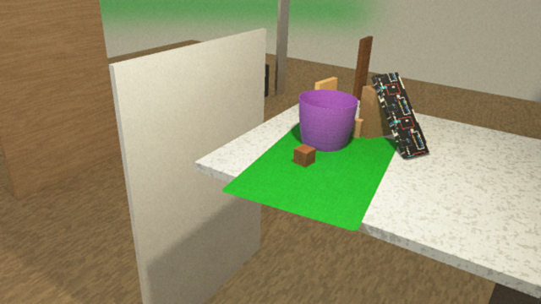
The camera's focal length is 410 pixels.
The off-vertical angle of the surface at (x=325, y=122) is 5 degrees.
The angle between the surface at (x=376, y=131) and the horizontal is 90 degrees.
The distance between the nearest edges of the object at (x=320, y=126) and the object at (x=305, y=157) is 2.0 inches.
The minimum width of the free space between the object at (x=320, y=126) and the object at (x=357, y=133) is 1.1 inches.
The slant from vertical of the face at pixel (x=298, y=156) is 1 degree.
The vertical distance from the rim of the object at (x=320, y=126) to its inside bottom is 5.3 inches.
